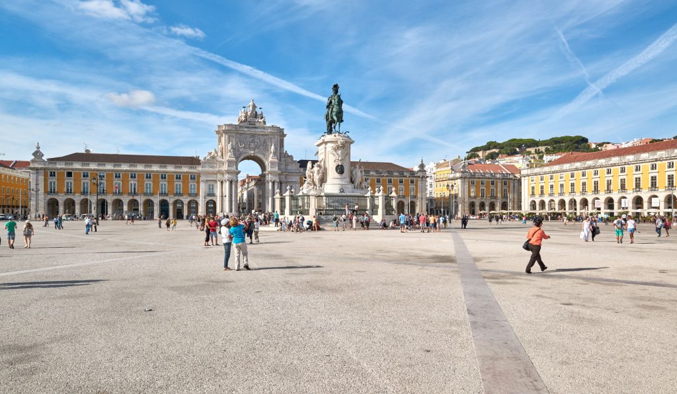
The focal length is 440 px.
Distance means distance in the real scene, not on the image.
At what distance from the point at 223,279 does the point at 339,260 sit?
3.96 metres

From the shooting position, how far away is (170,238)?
22.6 meters

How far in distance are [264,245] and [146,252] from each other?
182 inches

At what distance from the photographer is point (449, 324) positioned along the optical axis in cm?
555

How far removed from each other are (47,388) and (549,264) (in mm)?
10991

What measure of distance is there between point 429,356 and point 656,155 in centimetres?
7405

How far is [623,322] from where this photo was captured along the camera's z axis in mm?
5539

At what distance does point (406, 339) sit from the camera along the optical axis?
4.95m

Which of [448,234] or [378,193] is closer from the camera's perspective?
[448,234]

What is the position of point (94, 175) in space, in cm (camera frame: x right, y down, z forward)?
(-4393, -387, 7912)

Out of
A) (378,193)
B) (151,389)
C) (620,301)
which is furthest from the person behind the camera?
(378,193)

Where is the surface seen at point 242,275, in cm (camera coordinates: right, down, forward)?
(-210, 172, 956)

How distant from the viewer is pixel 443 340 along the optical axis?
4.89m

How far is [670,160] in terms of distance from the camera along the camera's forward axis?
61281 mm

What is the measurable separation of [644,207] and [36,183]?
98.7m

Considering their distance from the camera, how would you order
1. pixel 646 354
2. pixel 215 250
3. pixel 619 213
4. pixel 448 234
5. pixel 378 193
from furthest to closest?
1. pixel 619 213
2. pixel 378 193
3. pixel 448 234
4. pixel 215 250
5. pixel 646 354

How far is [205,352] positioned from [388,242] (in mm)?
14763

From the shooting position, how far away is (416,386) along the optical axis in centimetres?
373

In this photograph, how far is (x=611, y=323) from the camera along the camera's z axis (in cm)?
552

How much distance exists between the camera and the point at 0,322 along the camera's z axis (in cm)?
561

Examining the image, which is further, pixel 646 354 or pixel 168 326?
pixel 168 326

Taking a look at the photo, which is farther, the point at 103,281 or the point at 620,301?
the point at 103,281

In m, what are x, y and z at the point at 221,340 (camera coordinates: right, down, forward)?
(-1.32, 1.62, 4.93)
